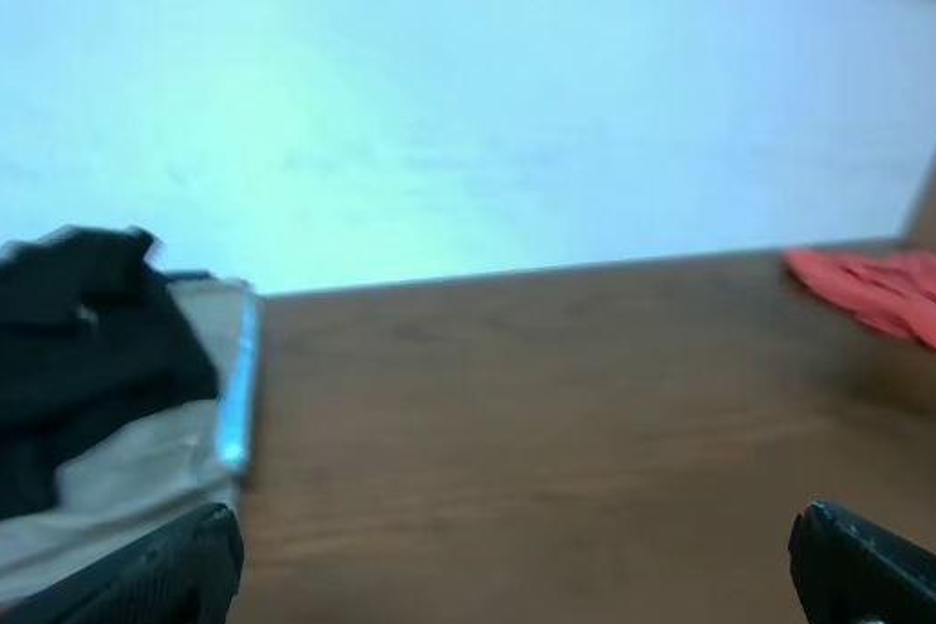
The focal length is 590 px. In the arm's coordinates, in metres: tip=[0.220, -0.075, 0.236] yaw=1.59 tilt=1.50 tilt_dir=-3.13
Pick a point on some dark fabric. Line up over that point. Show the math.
Dark fabric: at (71, 355)
Going straight down, the gripper lands: below the image
Offset right in the image ≈ -0.259 m
Offset up in the image ≈ 0.230 m
Image right, in the arm's axes = (cos(yaw), sin(yaw)) = (cos(1.59), sin(1.59)) = (-0.019, 1.000)
Image up, in the arm's axes = (-sin(yaw), cos(yaw)) = (-1.000, -0.019)
Move = offset right · image right + offset up · image up = -0.259 · (-0.019, 1.000) + 0.230 · (-1.000, -0.019) = (-0.225, -0.263) m
Goal = tip + move = (0.220, -0.075) + (-0.225, -0.263) = (-0.005, -0.338) m
Length of the move = √((-0.225)² + (-0.263)²) = 0.346 m
Lined up to begin with (within 0.02 m)? 0.346 ≥ 0.02, so no
